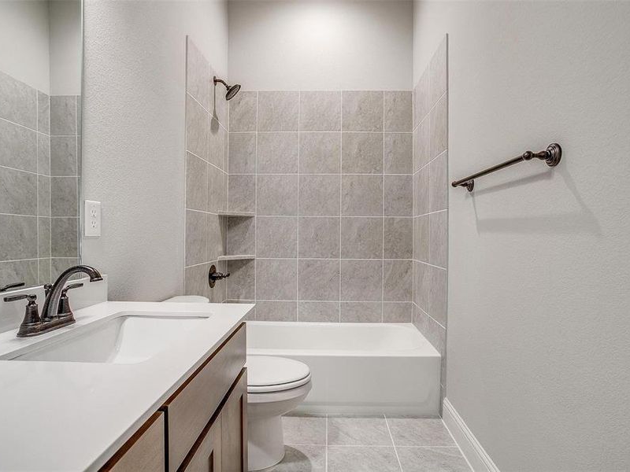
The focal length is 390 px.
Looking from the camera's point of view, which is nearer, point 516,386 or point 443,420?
point 516,386

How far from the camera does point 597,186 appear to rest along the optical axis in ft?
2.98

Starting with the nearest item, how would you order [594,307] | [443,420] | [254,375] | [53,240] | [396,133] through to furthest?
[594,307], [53,240], [254,375], [443,420], [396,133]

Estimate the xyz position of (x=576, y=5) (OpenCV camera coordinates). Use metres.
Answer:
(0.67, -0.59, 0.99)

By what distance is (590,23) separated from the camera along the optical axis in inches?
37.0

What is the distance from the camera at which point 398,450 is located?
72.3 inches

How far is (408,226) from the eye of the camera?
2863 mm

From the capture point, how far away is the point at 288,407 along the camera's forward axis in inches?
64.6

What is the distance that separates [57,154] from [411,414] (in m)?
2.07

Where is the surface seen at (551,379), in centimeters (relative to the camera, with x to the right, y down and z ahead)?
(66, 40, 108)

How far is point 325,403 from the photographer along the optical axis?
2.20 m

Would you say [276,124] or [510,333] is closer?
[510,333]

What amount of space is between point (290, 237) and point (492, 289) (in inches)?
66.0

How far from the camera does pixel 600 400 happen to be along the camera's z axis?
0.89 m

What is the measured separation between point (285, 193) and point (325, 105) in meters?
0.72

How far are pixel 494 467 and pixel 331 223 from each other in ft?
5.95

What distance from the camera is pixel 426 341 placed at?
2.41 m

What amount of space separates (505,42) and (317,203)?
5.56 feet

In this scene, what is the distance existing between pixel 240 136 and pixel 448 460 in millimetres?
2397

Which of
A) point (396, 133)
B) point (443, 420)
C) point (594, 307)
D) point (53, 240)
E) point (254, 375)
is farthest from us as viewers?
point (396, 133)

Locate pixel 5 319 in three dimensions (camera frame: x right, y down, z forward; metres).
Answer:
(-0.75, 0.20, 0.95)

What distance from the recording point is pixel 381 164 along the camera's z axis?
9.38 ft

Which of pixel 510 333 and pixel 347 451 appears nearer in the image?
pixel 510 333
